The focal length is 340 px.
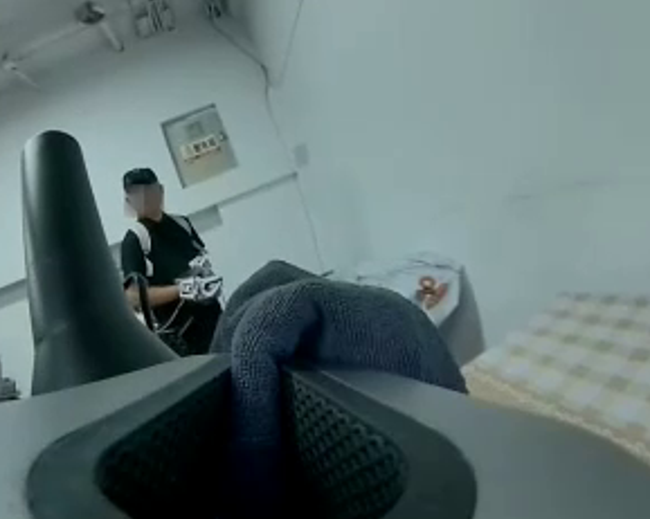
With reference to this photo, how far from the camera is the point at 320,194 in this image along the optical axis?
7.857ft

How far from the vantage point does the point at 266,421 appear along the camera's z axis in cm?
10.1

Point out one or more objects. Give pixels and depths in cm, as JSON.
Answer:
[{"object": "lamp", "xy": [68, 270], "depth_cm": 12.5}, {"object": "cloth", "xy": [316, 340], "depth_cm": 10.8}]

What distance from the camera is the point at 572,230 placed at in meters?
0.778

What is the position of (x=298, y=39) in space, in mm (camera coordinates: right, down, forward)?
(-110, -1189, 1599)

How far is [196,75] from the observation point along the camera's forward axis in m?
2.280

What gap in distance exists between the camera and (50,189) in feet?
0.478

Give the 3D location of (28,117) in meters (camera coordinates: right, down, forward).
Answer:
(-2.388, -1.076, 1.934)

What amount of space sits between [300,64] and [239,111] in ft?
2.795

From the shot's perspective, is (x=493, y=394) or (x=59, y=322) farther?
(x=493, y=394)

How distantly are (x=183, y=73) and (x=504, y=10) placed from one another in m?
2.423

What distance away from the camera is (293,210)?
255.9 cm

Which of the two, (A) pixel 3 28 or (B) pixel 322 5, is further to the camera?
(A) pixel 3 28

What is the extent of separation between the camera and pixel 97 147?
84.07 inches

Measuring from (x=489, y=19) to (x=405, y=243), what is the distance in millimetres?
1087

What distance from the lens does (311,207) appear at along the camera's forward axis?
2545 mm

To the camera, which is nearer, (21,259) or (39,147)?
(39,147)

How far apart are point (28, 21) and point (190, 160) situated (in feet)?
5.683
